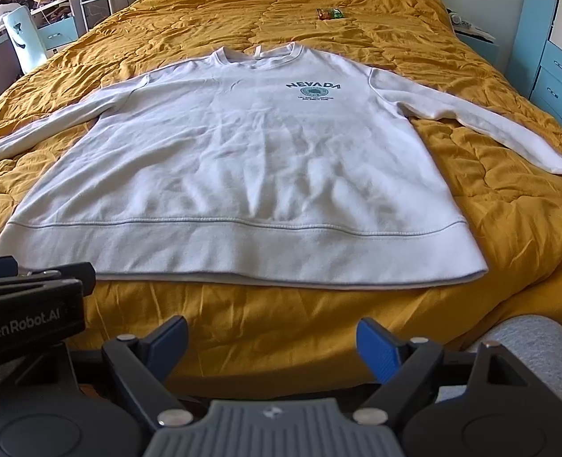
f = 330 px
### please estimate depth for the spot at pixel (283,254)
About 25.3 cm

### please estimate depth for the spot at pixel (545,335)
About 19.7 cm

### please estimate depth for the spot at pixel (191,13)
About 119.5 cm

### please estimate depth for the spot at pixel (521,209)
About 26.8 cm

